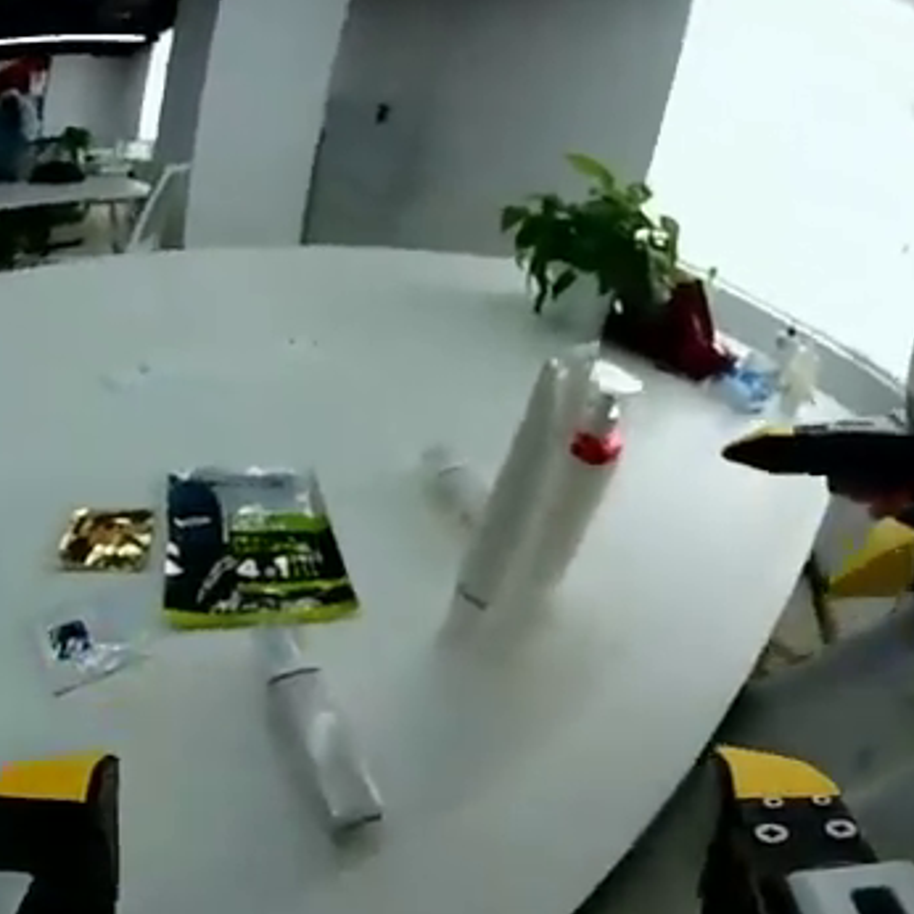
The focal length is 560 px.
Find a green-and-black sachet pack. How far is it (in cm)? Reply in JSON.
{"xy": [252, 548], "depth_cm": 36.4}
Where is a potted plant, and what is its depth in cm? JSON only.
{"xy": [606, 244], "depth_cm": 89.2}
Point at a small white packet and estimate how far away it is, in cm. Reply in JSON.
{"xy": [80, 645], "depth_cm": 27.1}
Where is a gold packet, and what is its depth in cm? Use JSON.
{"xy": [106, 537], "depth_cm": 34.3}
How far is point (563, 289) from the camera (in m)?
1.00
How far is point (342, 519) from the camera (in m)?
0.41
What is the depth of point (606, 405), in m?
0.29
